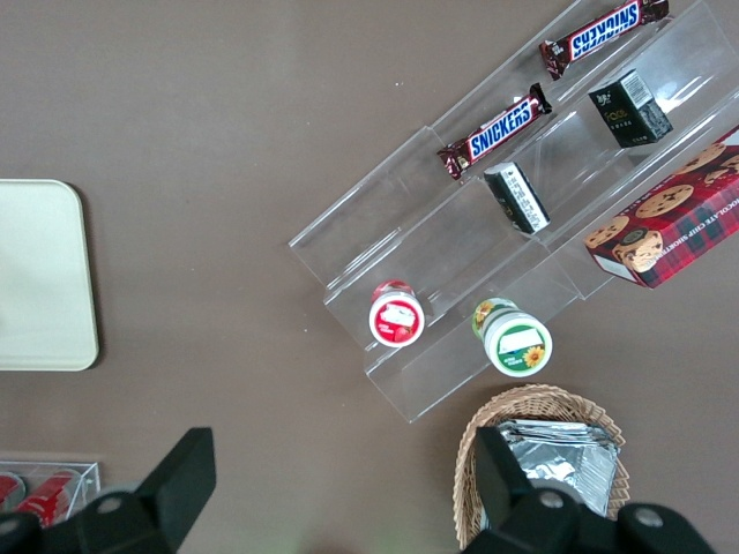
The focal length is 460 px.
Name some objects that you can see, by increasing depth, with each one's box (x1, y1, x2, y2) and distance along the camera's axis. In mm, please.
- white round container: [472, 298, 552, 377], 366 mm
- white round container: [368, 280, 425, 347], 396 mm
- chocolate candy bar: [484, 163, 550, 234], 429 mm
- chocolate candy bar: [436, 83, 552, 179], 500 mm
- clear plastic bin: [324, 2, 739, 347], 575 mm
- clear plastic bin: [365, 242, 581, 421], 576 mm
- silver foil packet: [498, 420, 620, 516], 577 mm
- clear plastic bin: [290, 0, 670, 285], 587 mm
- clear plastic tiered shelf: [290, 0, 739, 421], 589 mm
- wicker basket: [453, 384, 629, 549], 618 mm

